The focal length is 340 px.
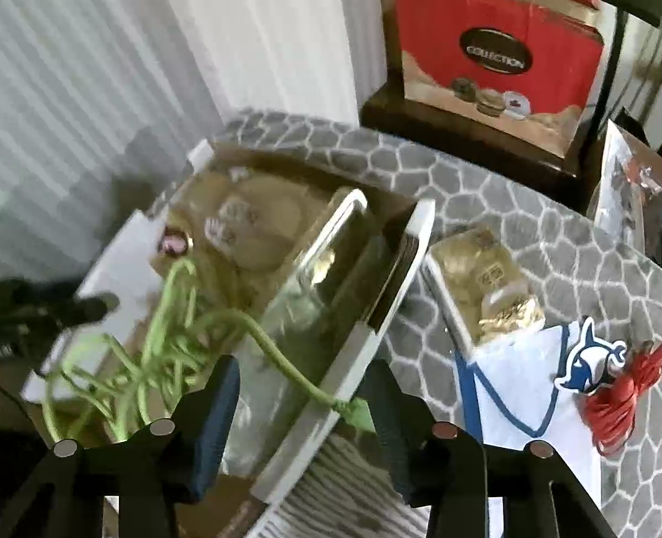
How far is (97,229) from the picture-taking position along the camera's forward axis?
17.99 inches

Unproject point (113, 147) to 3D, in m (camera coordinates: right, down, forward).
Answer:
(-0.303, -0.175, 0.385)

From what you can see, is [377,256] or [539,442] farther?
[377,256]

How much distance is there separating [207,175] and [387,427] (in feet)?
0.66

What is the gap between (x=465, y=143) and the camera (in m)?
0.55

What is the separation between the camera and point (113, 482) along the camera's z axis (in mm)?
54

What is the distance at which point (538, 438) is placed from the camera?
161mm

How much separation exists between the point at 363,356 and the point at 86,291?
0.19 meters

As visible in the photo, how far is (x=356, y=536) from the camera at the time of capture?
151 millimetres

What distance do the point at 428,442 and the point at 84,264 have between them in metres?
0.59

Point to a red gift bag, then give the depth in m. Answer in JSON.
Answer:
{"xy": [497, 54], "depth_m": 0.392}

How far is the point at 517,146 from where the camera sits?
19.78 inches

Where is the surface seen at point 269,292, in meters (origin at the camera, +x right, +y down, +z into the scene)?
(-0.028, 0.011, 0.152)

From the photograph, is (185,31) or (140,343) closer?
(140,343)

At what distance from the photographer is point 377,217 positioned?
7.34 inches

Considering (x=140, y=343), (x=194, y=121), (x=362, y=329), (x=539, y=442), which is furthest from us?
(x=194, y=121)

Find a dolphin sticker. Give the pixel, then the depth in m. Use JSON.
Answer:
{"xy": [584, 357], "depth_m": 0.176}

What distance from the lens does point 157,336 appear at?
0.608ft

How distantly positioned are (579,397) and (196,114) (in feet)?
1.65

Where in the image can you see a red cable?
[611,406]
